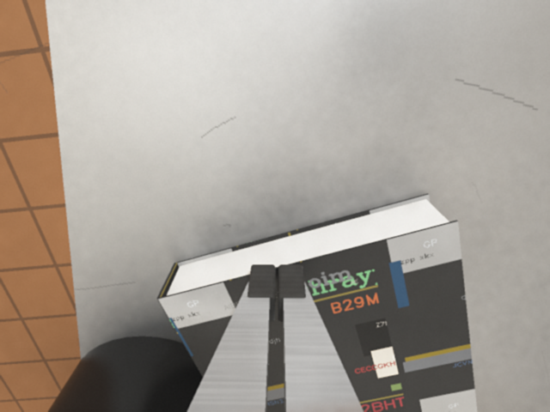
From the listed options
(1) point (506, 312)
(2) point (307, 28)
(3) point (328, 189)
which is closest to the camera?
(2) point (307, 28)

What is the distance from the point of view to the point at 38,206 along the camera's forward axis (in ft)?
0.494

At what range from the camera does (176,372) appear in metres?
0.168

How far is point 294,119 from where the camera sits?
13.4cm

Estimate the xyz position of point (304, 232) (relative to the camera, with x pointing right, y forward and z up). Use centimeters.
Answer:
(1.4, 15.4, -1.2)

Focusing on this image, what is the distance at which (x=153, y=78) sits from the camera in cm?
12.7

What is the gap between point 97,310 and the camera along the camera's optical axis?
17.5cm

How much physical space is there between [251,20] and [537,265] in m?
0.172

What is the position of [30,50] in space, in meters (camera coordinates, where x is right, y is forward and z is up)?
(-0.091, 0.124, 0.058)

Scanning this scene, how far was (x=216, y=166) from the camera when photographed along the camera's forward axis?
0.466 feet

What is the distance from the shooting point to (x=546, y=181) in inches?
5.67

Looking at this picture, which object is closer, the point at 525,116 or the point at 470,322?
the point at 525,116

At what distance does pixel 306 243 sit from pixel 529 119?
102mm

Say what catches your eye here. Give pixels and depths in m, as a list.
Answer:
- book (361, 299): 0.137 m

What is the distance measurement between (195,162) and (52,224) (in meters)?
0.075

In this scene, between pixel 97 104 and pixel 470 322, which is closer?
pixel 97 104

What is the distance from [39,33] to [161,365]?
15.4 cm

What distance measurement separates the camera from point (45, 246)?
0.523 feet
